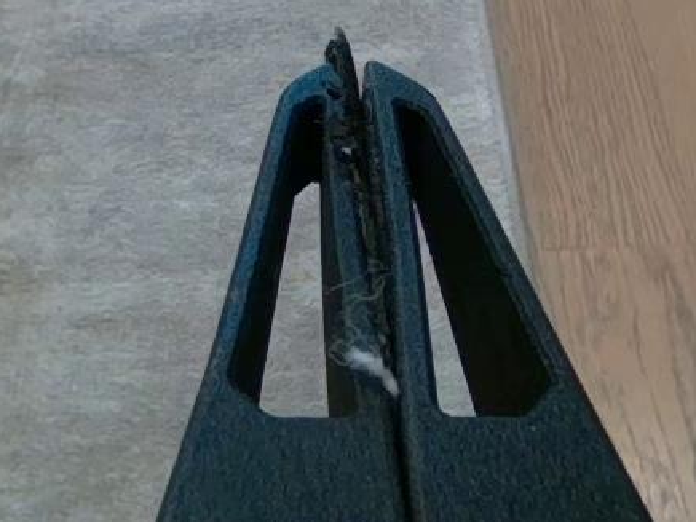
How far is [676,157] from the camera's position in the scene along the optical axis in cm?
89.6

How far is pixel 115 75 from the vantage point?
93.2 cm

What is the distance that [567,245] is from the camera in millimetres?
853

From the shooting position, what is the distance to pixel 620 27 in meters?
0.968

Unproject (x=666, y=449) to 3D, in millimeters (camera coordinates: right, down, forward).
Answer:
(224, 132, 770)

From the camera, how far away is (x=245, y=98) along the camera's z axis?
91.8 centimetres

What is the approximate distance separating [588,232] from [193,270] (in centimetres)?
32.1

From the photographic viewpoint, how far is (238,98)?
91.9 centimetres

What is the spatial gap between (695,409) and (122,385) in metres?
0.421

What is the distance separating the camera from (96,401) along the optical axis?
2.544 feet

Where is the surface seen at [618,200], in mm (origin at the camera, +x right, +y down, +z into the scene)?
(222, -51, 874)

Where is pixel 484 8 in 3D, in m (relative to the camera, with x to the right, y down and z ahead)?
(0.128, -0.240, 0.976)

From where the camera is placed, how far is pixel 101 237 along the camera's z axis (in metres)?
0.846

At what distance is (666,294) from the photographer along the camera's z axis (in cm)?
83.1
